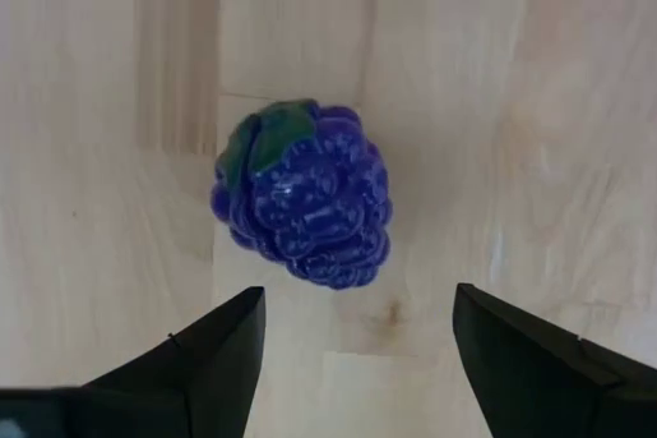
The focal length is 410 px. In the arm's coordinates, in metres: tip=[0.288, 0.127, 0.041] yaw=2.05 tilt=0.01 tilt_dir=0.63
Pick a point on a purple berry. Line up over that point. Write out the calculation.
Purple berry: at (305, 193)
Spot straight below the gripper: (348, 233)
Gap right in the image ~ -0.014 m
Gap up in the image ~ 0.027 m
Image right, in the arm's axes = (cos(yaw), sin(yaw)) = (cos(2.05), sin(2.05)) = (-0.461, 0.887)
Image up, in the arm's axes = (-sin(yaw), cos(yaw)) = (-0.887, -0.461)
Move = gap right * image right + gap up * image up = -0.014 * (-0.461, 0.887) + 0.027 * (-0.887, -0.461) = (-0.017, -0.025) m
Goal = tip + move = (0.288, 0.127) + (-0.017, -0.025) = (0.271, 0.102) m
Length of the move = sqrt((-0.017)**2 + (-0.025)**2) = 0.030 m
Lined up already (within 0.02 m)? 0.030 >= 0.02, so no
